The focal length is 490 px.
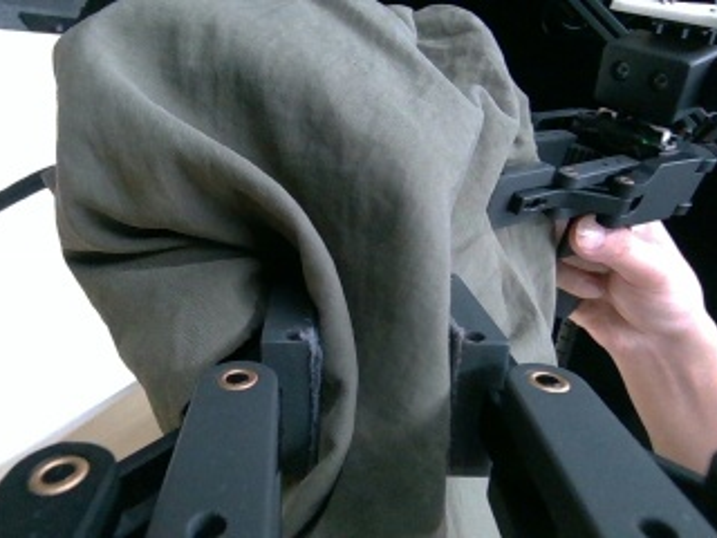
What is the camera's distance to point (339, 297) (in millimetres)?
82

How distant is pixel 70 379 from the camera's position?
0.266m

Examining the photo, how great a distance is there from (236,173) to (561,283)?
0.234 metres

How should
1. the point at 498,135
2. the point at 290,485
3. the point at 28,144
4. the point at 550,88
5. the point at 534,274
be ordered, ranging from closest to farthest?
the point at 290,485, the point at 498,135, the point at 534,274, the point at 28,144, the point at 550,88

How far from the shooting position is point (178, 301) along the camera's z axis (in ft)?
0.290

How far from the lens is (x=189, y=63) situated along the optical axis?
86 mm

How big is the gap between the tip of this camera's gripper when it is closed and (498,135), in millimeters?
66

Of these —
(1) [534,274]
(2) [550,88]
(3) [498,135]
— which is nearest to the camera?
(3) [498,135]

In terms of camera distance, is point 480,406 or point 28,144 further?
point 28,144

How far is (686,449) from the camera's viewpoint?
0.297 meters

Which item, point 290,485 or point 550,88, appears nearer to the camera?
point 290,485

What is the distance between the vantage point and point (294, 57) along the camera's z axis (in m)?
0.087

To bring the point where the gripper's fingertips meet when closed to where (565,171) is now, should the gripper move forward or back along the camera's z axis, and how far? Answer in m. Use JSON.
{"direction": "forward", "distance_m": 0.092}

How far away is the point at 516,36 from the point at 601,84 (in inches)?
39.94

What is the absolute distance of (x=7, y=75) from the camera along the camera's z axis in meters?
0.366

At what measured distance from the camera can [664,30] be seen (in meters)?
0.232

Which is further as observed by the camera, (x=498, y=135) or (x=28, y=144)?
(x=28, y=144)

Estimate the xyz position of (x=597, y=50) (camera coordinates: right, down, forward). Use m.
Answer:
(0.510, -0.469, 1.081)

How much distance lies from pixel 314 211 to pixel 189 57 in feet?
0.120

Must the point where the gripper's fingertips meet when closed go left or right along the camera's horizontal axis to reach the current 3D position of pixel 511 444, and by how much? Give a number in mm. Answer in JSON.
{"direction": "right", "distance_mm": 21}

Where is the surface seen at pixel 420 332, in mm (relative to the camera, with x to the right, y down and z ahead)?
(10, 10, 81)

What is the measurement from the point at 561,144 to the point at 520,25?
1038 millimetres

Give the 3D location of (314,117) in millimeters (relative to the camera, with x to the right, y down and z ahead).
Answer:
(-8, -26, 85)

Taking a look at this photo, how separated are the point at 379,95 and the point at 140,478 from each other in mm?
73

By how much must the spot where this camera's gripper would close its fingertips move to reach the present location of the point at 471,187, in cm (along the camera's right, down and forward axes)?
(3.0, -3.0, 2.0)

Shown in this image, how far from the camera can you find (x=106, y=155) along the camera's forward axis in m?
0.082

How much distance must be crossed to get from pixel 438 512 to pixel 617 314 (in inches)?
9.46
